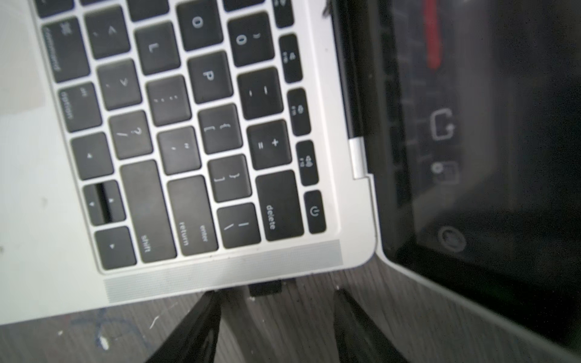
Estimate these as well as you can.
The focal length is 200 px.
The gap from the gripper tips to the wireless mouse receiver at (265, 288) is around 1 centimeter.
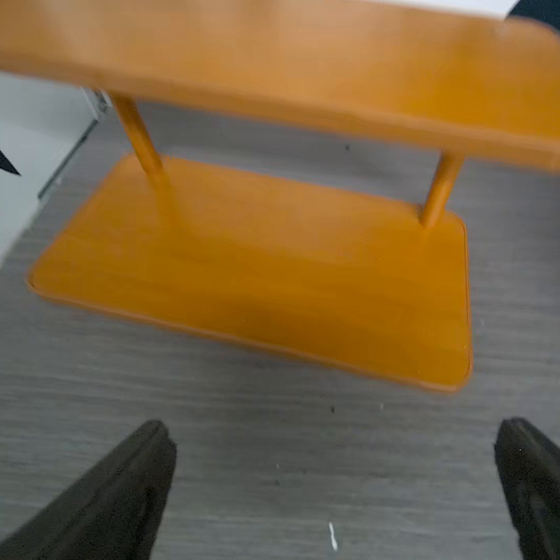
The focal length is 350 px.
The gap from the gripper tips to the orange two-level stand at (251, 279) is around 15 centimeters.
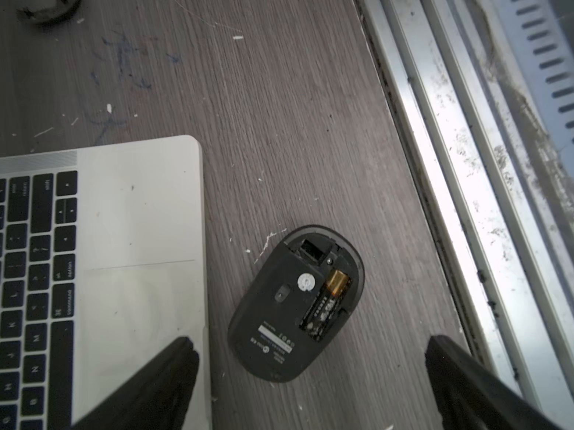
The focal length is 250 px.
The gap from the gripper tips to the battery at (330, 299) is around 5 centimeters.
